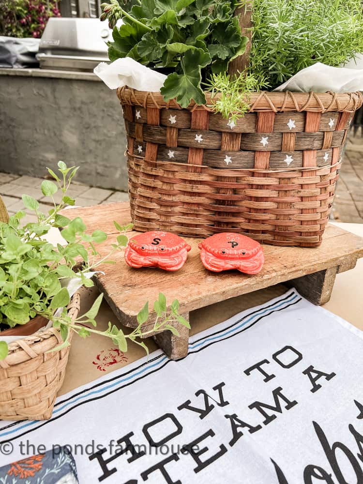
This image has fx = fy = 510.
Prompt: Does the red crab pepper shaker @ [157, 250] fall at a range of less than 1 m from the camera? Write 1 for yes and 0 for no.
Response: 1

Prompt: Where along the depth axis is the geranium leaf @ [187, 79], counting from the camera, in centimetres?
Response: Estimated at 56.0 cm.

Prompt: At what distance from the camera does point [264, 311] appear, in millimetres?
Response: That's 691 mm.

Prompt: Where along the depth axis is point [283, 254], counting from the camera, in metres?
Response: Point [283, 254] sits about 0.656 m away.

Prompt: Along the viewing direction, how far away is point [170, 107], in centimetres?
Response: Roughly 60.9 cm from the viewpoint.

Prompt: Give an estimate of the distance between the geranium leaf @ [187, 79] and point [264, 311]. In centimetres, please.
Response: It comes to 31.8 cm.

